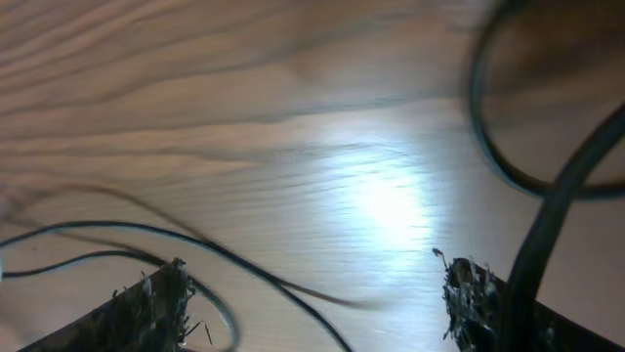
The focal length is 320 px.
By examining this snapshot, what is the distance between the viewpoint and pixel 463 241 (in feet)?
0.493

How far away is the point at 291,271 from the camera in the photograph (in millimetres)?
199

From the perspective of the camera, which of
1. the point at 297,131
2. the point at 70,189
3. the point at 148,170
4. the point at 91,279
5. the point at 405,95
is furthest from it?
the point at 91,279

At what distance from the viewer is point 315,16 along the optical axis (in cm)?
11.9

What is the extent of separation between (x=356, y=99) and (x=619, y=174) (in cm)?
10.1

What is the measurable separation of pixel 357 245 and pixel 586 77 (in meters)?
0.118

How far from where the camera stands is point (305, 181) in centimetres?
16.0

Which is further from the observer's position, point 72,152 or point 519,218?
point 72,152

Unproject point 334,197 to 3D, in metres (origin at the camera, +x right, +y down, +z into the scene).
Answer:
(0.012, 0.011, 0.159)

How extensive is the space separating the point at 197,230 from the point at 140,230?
51mm

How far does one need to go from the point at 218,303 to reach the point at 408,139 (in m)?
0.194

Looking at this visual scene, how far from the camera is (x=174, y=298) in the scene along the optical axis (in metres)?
0.096

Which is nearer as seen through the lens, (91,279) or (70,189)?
(70,189)

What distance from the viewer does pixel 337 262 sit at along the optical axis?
0.183 metres

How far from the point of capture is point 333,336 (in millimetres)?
222

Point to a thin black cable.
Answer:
[253,269]

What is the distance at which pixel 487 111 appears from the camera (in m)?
0.118

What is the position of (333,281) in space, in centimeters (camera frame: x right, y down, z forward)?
(1.4, 6.5, 19.2)
